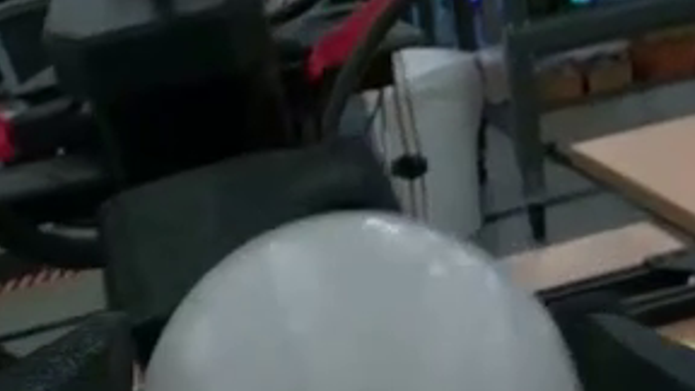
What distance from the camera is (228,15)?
200 millimetres

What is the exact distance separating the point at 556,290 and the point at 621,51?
6.429ft

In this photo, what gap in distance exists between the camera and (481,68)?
103.14 inches

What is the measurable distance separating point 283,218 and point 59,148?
0.095 m

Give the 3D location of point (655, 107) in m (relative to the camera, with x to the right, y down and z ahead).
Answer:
(1.008, -0.290, 2.693)

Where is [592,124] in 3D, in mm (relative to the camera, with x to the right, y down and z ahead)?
(802, -235, 2682)

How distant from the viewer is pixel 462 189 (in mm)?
2569

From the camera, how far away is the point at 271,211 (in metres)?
0.168

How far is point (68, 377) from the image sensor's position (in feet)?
0.267

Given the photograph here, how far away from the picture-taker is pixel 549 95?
2.524 meters

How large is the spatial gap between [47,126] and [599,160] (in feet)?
2.978

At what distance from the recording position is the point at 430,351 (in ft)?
0.296

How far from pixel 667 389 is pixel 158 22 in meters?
0.148

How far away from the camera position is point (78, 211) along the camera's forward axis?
233 millimetres

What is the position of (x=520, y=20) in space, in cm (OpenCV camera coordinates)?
(51.4, -52.7, 243.3)

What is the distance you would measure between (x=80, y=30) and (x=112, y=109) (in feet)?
0.075

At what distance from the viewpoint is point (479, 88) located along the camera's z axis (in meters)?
2.616

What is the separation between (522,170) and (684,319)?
1904 mm
